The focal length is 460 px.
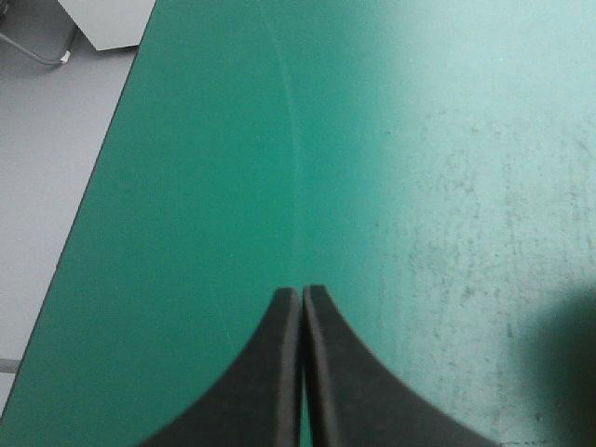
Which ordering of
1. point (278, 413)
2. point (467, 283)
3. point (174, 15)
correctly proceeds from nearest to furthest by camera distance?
1. point (278, 413)
2. point (467, 283)
3. point (174, 15)

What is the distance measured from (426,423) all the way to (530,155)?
333 millimetres

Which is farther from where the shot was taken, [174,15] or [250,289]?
[174,15]

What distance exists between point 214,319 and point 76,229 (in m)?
0.152

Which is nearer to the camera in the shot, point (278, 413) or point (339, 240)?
point (278, 413)

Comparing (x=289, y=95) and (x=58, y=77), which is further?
(x=58, y=77)

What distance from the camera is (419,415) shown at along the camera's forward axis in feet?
0.210

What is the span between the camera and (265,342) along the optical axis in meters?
0.088

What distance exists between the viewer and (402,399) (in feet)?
0.225

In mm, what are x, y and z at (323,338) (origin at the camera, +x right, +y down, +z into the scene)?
(6, 27, 89)

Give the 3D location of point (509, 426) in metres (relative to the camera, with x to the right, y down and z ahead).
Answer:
(0.127, 0.133, 0.274)

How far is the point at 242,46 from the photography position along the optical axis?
1.502 ft

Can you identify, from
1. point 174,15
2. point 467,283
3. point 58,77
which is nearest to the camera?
point 467,283

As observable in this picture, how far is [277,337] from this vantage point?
0.090 m

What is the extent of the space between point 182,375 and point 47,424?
100 millimetres

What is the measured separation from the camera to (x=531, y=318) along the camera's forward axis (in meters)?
0.297

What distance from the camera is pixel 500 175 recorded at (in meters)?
0.345

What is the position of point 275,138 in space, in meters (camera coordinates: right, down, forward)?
(-0.017, -0.054, 0.399)

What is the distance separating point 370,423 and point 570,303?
290mm

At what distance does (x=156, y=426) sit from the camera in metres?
0.310

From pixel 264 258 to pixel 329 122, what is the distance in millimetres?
132

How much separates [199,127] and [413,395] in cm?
37.8

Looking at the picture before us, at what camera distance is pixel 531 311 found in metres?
0.299
